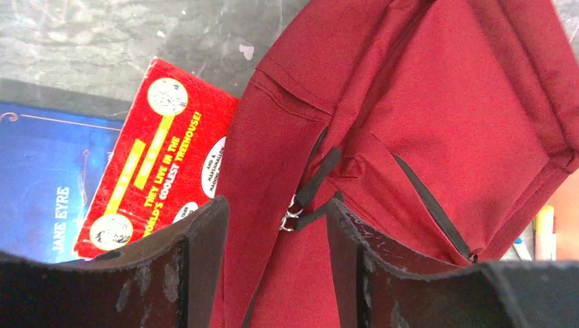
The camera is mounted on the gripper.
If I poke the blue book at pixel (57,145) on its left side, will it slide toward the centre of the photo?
yes
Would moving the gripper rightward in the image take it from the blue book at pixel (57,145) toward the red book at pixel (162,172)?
yes
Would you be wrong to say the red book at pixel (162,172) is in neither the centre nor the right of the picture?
no
